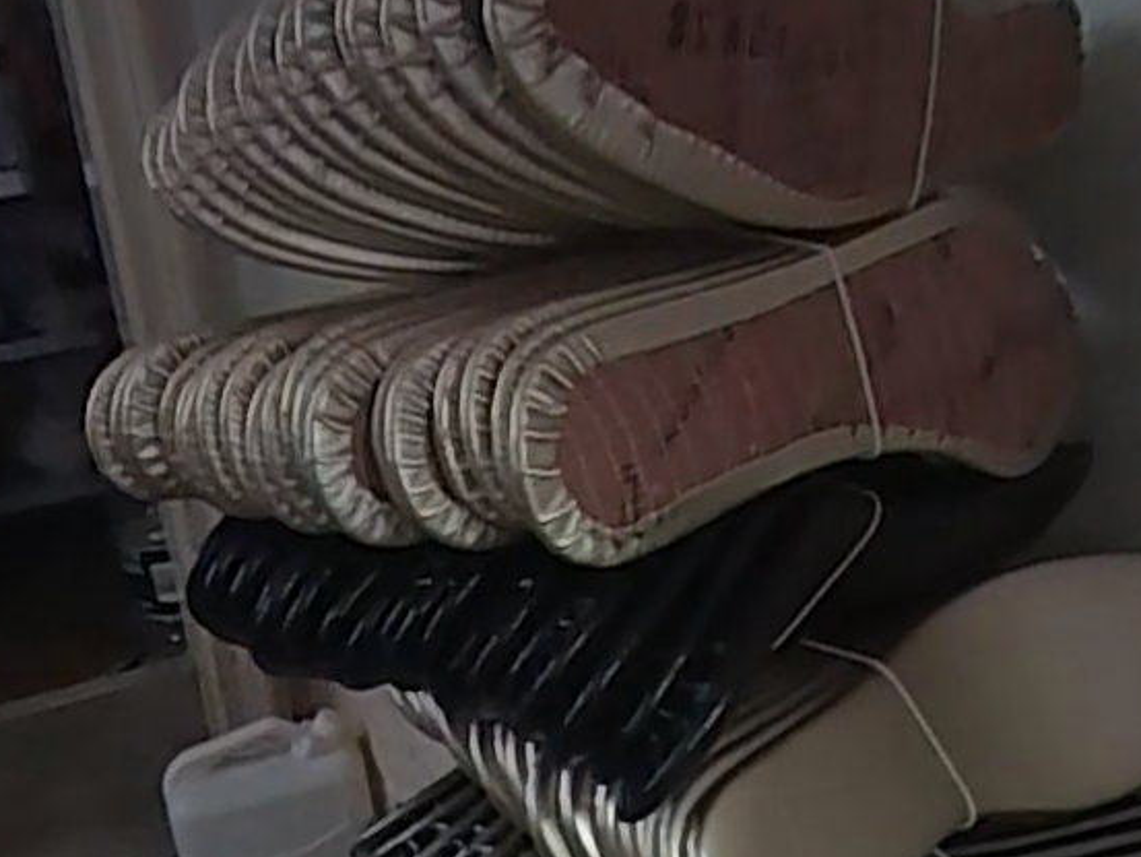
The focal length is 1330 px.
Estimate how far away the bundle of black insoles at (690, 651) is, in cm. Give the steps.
Endpoints: (189, 577), (1077, 492)
Physical span ≈ 28.9 cm
Span in pixels = sqrt((1077 - 189)^2 + (577 - 492)^2) = 892 px
Distance from the camera = focal length * physical span / span in pixels = 1330 * 28.9 / 892 = 43.1 cm
